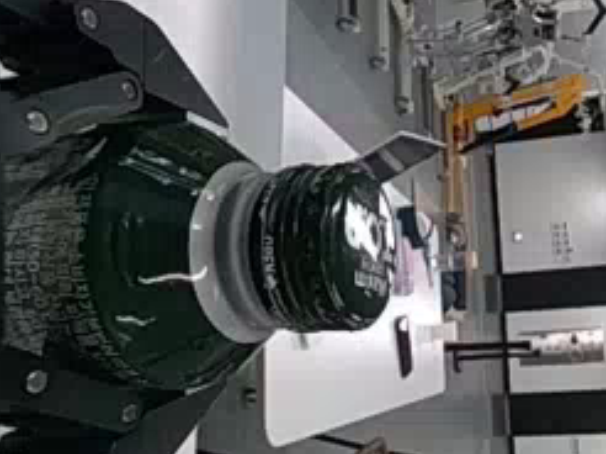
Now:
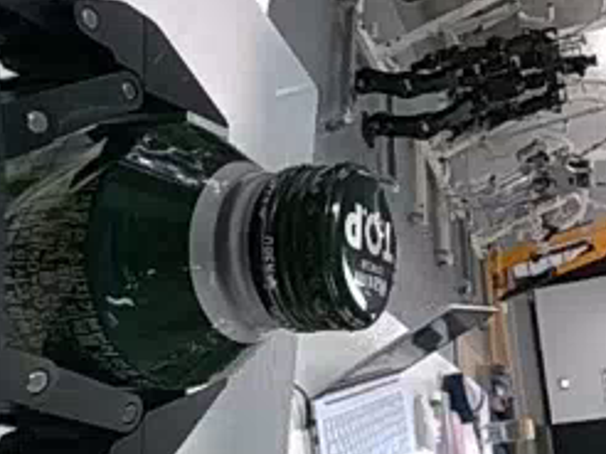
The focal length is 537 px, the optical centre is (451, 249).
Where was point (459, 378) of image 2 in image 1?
[411, 211]
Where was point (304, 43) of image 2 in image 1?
out of view
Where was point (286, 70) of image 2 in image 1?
out of view
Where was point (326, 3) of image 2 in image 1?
out of view
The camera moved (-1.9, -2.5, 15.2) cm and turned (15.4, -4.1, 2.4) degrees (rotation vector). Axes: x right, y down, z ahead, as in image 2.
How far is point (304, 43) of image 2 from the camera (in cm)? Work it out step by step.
Same point in image 1: out of view, so can't triangulate
Estimated depth ~ 279.5 cm
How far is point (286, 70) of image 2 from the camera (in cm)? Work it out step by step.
Same point in image 1: out of view, so can't triangulate
Estimated depth ~ 43.2 cm
